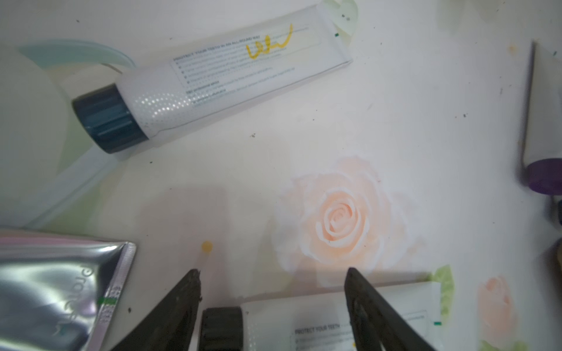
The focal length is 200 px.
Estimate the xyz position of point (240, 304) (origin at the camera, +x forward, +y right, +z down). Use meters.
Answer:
(0.112, -0.021, 0.071)

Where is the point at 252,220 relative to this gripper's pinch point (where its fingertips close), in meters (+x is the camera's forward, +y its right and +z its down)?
(0.024, -0.015, -0.022)

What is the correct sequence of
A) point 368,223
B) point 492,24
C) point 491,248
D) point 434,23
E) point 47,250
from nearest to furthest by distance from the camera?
point 47,250 < point 368,223 < point 491,248 < point 434,23 < point 492,24

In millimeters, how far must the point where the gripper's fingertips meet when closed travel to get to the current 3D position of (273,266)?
23

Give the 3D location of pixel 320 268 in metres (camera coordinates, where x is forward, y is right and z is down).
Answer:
(0.124, 0.028, 0.057)

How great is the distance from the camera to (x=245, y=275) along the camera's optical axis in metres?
0.11

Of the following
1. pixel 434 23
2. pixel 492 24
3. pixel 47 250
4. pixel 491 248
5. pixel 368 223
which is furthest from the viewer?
pixel 492 24

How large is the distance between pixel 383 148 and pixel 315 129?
5.5cm

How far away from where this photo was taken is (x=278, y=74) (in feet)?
0.39

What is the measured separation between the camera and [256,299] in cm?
11.4

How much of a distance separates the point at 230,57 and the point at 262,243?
0.10 m

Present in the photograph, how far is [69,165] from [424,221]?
22.5cm

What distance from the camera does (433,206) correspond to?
0.15 m

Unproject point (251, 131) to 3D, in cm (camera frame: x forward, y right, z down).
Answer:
(12.6, -1.6, -2.4)

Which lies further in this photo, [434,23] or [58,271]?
[434,23]

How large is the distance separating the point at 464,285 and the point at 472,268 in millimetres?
14

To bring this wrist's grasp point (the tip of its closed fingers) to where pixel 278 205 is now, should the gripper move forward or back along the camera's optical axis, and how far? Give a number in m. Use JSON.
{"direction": "forward", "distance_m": 0.028}

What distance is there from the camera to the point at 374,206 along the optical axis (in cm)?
13.8

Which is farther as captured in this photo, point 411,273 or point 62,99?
point 411,273

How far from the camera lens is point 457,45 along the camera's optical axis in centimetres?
18.3

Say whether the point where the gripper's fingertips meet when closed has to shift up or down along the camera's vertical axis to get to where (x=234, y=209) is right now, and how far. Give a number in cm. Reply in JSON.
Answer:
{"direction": "up", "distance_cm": 2.9}

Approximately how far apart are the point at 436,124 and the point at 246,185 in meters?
0.16

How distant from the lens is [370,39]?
158 mm

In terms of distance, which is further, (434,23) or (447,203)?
(434,23)

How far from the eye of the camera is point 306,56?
0.13 meters

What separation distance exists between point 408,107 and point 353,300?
142 millimetres

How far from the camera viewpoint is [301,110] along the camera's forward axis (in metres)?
0.14
